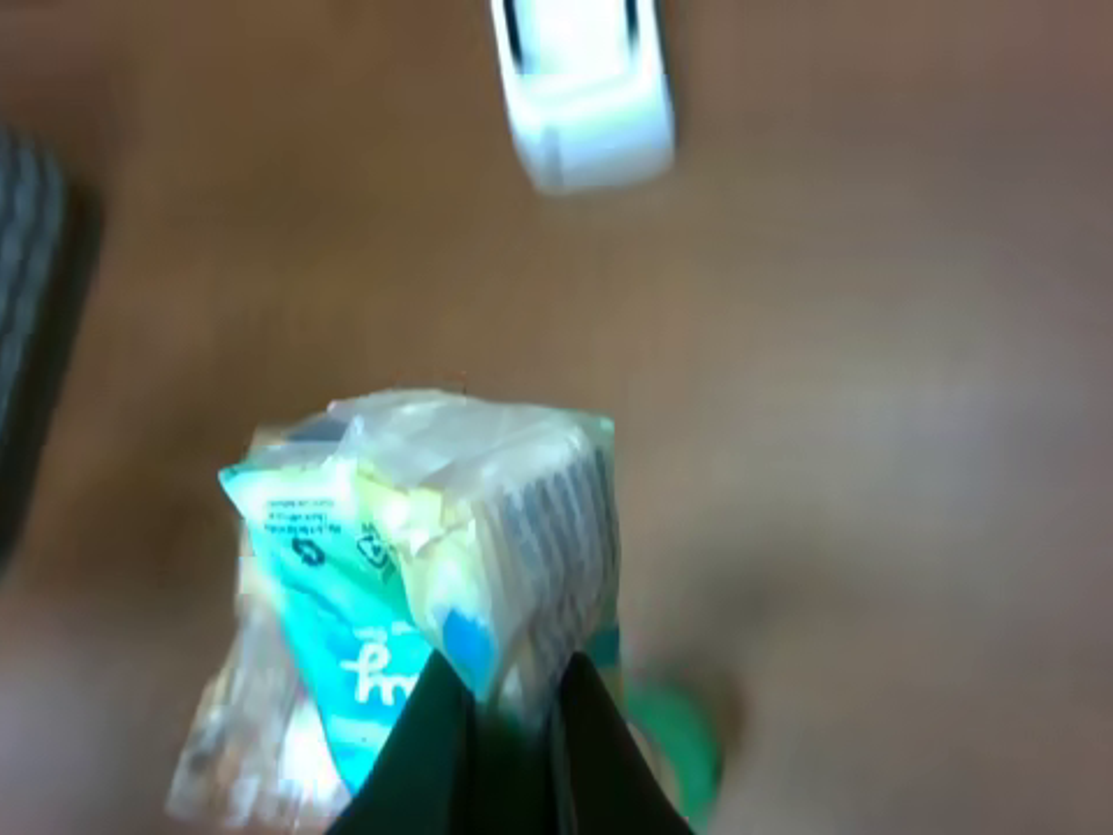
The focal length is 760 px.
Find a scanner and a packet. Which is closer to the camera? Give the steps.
Scanner: at (587, 96), depth ~ 40.8 cm
Packet: at (427, 583), depth ~ 8.4 cm
Comparison: 8.4 < 40.8
Answer: packet
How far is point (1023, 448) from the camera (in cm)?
36.4
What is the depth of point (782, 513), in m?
0.396
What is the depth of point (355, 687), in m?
0.102
